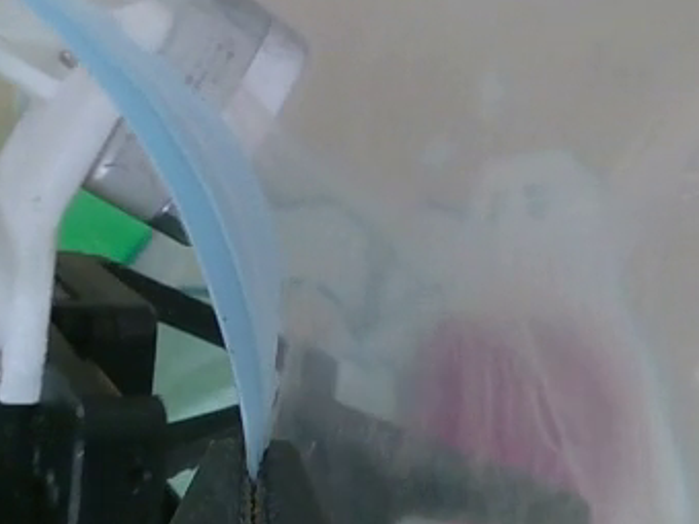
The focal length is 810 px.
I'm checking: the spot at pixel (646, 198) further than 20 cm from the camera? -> Yes.
